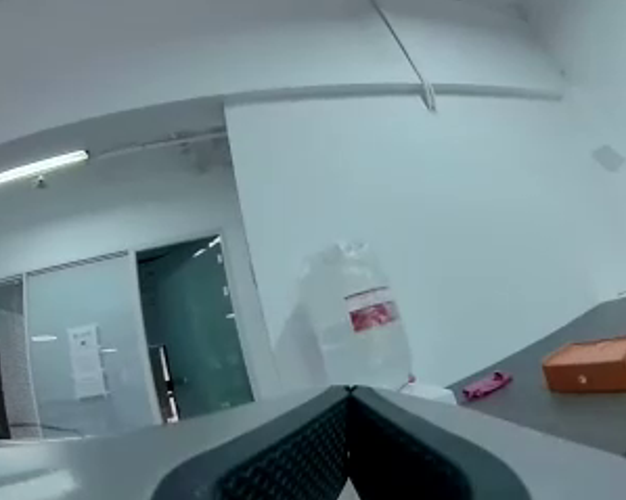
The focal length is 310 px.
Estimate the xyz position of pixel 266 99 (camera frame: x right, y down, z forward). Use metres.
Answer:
(-0.214, -0.658, 1.316)

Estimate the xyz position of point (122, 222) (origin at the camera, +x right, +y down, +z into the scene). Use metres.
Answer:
(-1.878, -0.251, 2.941)

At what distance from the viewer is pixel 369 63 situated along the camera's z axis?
140.0 cm

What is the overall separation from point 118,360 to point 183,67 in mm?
2509

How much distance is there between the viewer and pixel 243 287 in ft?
9.652

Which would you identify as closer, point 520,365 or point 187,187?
point 520,365

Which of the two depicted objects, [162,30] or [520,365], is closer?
[520,365]

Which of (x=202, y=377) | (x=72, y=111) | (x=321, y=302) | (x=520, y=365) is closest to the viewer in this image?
(x=321, y=302)

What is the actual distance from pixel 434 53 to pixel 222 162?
7.754 ft

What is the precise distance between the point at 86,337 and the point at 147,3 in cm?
269.3

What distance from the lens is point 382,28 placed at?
4.953 feet

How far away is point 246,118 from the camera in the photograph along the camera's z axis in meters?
1.279

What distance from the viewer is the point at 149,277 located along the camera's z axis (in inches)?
118.35

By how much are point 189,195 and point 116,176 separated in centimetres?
84.3

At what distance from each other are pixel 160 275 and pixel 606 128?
3849 mm

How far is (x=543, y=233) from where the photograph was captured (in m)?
1.287

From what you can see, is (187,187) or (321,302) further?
(187,187)

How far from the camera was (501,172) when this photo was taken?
135.9cm

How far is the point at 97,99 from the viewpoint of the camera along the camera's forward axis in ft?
3.852

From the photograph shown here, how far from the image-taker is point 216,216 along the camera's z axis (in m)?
3.081

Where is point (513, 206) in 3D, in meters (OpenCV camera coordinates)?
(0.948, -0.206, 1.312)

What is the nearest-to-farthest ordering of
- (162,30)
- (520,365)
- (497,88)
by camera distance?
(520,365) → (162,30) → (497,88)

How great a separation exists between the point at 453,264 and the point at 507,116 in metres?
1.014
